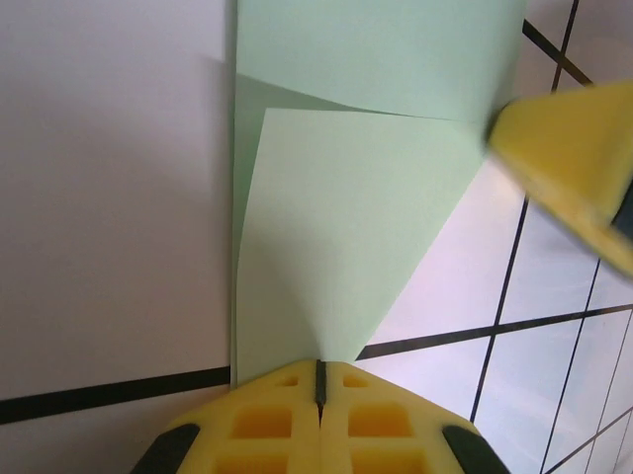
How big is the sideways gap from the hand to the pale mint-green paper @ [354, 190], and which way? Answer in a sentence.
Answer:
Compared with the fingertips, the pale mint-green paper @ [354, 190] sits off to the side by 0.008 meters right.
Approach-axis distance from fingertips to the pale mint-green paper @ [354, 190], please. Answer in a sentence.
Answer:
Ignoring sideways offset, the pale mint-green paper @ [354, 190] is ahead of the fingertips along the gripper's pointing direction by 0.017 meters.
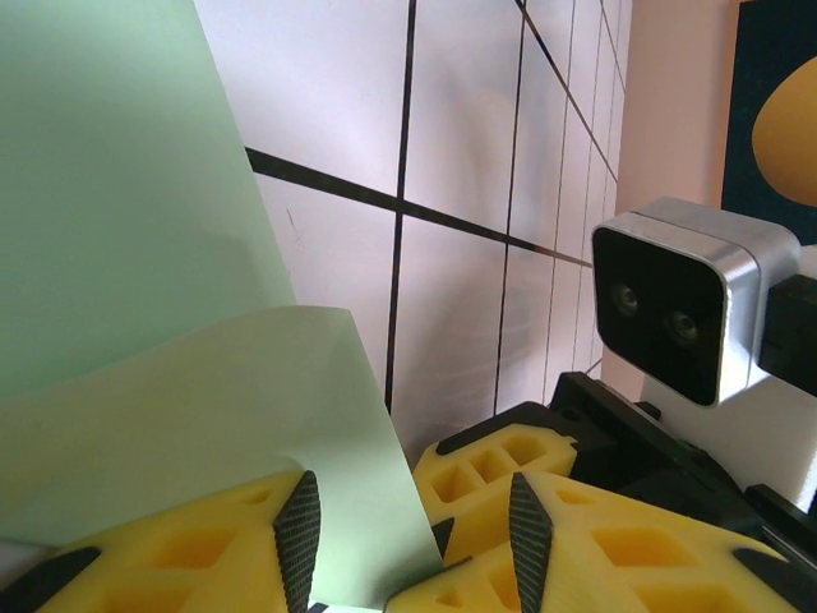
How big is the sideways gap from the hand to the green paper @ [137, 242], and which way? Answer in a sentence.
Answer:
Compared with the fingertips, the green paper @ [137, 242] sits off to the side by 0.040 meters left.
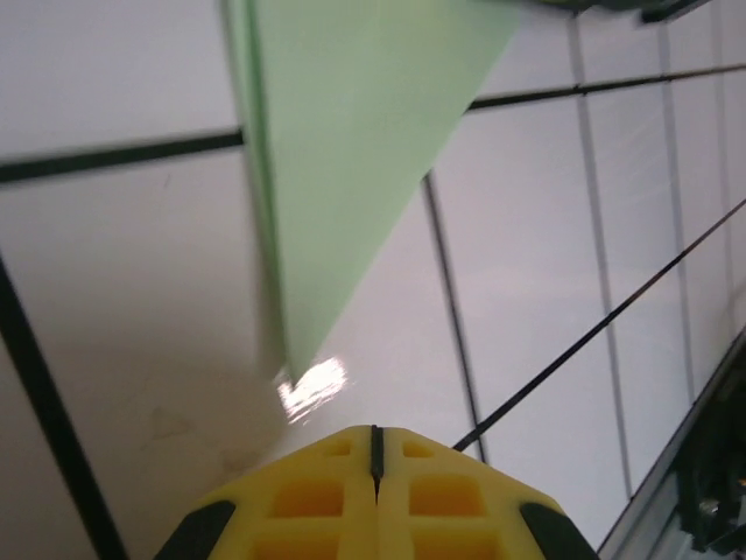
How big is the sideways gap from the hand to the pale mint-green paper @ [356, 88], and which way? Answer in a sentence.
Answer:
Compared with the fingertips, the pale mint-green paper sits off to the side by 0.005 meters left.
